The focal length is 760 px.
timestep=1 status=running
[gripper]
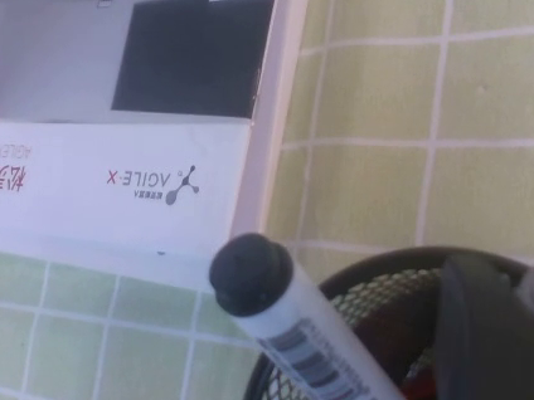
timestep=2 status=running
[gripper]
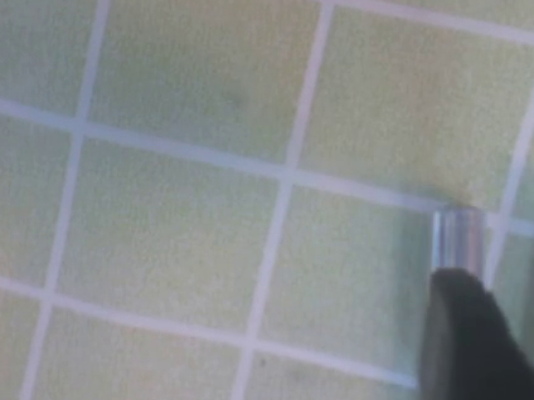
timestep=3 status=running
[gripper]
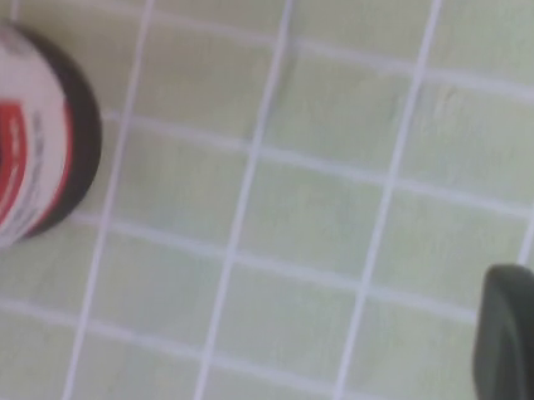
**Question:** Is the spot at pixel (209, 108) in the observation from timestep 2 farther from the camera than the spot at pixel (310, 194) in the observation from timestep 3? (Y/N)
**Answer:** N.

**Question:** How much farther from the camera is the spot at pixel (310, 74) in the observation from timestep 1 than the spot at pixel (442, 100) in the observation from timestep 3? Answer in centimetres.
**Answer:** 5.0

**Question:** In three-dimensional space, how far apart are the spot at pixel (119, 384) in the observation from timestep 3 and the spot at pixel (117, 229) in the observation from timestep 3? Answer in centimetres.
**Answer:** 5.7

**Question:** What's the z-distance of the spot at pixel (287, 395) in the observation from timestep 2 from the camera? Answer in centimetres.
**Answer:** 18.0

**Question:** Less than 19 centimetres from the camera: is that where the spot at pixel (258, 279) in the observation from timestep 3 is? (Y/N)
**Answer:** N.

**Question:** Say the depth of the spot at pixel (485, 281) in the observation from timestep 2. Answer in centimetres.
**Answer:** 17.3

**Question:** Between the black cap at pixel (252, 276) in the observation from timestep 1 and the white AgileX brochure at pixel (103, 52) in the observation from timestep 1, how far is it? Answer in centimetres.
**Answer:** 23.1

